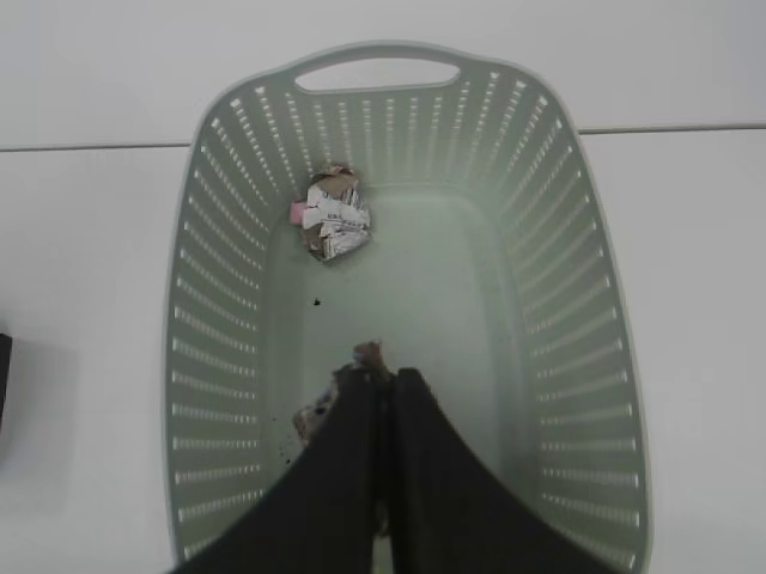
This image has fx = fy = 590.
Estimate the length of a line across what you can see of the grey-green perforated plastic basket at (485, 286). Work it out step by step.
True span ~ 16.1 cm
Edges: (169, 298), (623, 309)
Span in the image = sqrt((623 - 169)**2 + (309 - 298)**2) = 454 px
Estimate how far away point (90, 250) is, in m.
0.31
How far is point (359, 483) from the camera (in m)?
0.08
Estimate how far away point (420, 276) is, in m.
0.30
